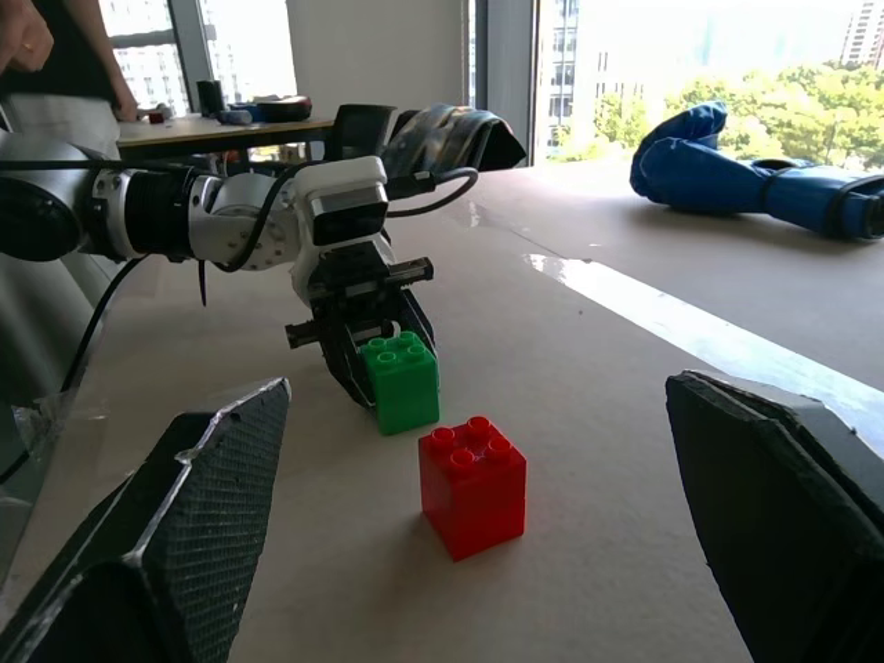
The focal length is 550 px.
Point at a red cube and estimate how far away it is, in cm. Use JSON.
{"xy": [473, 482], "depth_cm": 19.0}
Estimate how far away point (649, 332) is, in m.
0.356
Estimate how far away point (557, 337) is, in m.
0.356
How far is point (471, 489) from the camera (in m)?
0.191
